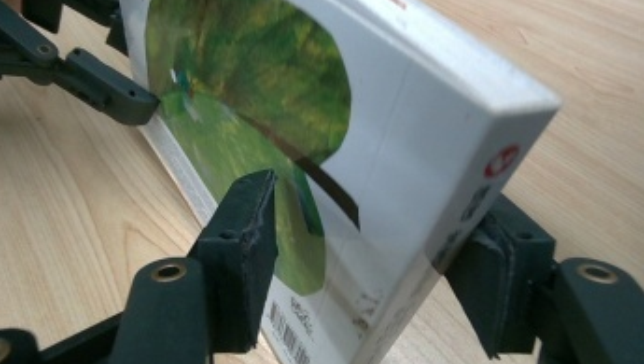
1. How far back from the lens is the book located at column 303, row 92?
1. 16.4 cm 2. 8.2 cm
2
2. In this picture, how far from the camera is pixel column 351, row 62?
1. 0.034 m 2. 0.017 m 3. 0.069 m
3
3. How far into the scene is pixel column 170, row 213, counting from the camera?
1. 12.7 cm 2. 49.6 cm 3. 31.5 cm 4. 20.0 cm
4
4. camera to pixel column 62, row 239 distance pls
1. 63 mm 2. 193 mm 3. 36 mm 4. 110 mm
2
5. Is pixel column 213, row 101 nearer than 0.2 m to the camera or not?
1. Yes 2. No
1
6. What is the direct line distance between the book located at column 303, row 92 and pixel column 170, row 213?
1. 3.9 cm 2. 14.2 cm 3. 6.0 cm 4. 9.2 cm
2
